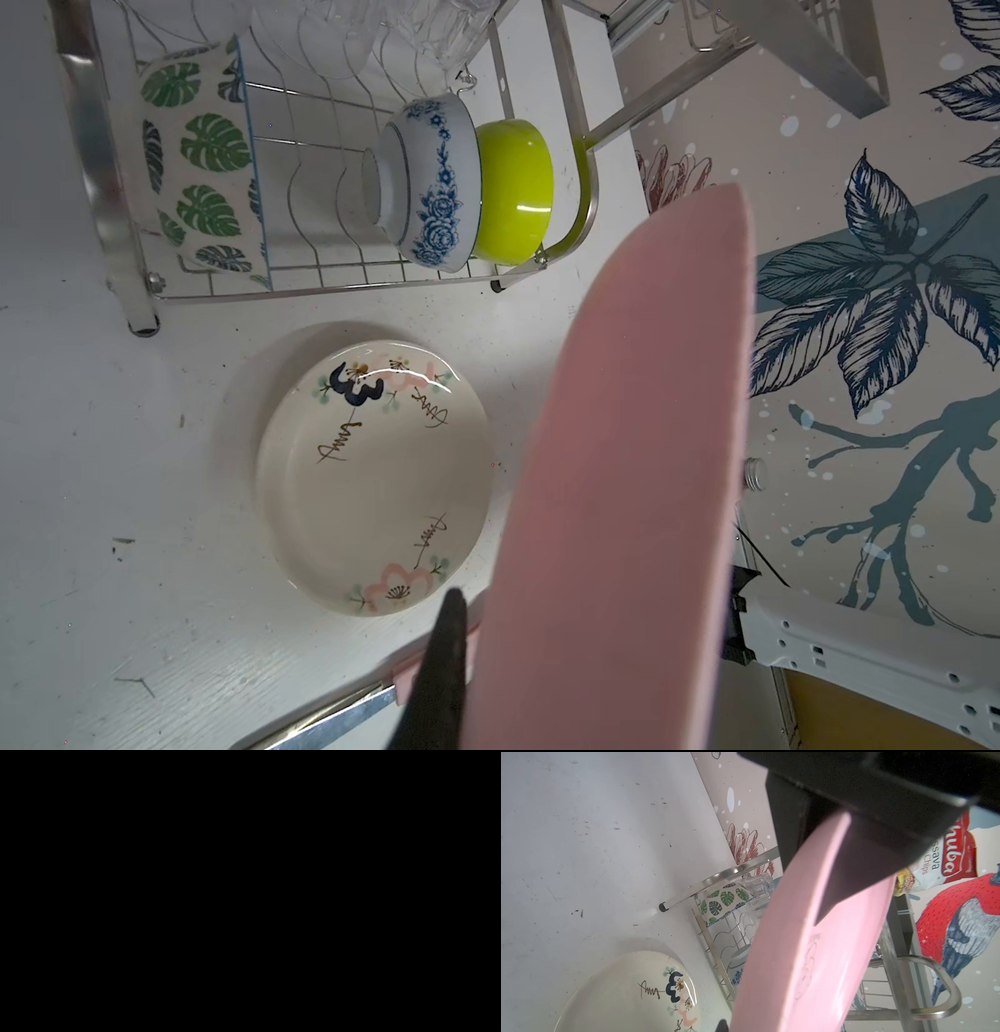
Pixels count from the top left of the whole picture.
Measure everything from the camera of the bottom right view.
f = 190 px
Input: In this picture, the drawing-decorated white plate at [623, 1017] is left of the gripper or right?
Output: left
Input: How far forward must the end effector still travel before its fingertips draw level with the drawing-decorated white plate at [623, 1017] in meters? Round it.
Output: 0.11
